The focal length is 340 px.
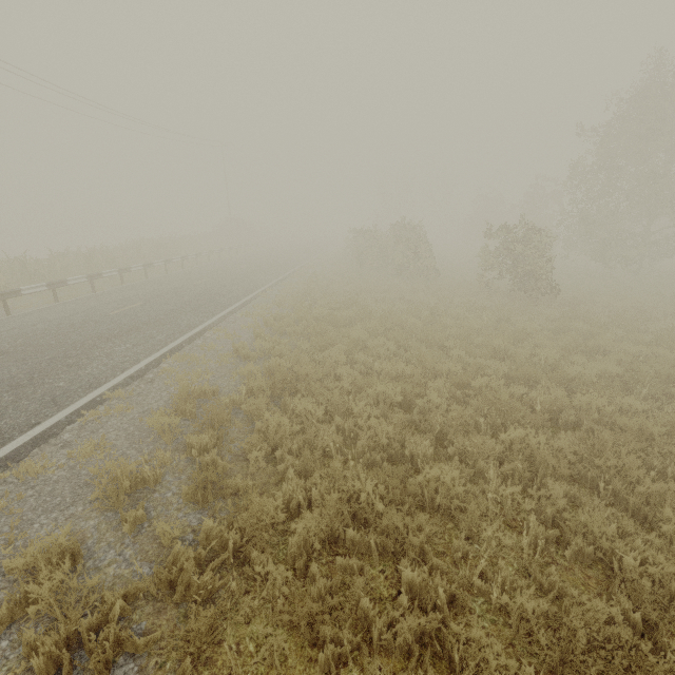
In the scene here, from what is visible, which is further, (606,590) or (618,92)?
(618,92)

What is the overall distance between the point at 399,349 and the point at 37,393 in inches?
334

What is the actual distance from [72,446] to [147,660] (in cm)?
387

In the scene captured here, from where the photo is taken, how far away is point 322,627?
10.2 ft

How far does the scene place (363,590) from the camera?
3.64 metres

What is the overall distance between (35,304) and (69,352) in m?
8.44

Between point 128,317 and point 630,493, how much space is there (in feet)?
44.0

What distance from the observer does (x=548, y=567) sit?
3895 mm

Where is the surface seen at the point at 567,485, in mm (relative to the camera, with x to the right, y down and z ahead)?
(3187, 2050, 4668)

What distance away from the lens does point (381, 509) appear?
3.96 m

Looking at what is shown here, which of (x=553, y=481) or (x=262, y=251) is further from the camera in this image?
(x=262, y=251)

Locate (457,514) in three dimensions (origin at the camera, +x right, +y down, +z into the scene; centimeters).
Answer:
(150, 221, 423)

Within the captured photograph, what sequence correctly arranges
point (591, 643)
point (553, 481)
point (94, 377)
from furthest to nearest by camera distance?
point (94, 377), point (553, 481), point (591, 643)

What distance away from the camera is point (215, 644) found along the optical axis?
10.3ft

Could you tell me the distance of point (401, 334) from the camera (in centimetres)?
1020

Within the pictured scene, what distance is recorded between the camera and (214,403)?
687cm

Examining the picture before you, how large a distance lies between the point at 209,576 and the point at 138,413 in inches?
165

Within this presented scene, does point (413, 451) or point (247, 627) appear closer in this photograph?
point (247, 627)

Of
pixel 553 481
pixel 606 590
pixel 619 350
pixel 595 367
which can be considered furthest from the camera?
pixel 619 350

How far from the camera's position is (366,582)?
11.8ft

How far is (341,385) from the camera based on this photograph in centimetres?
705
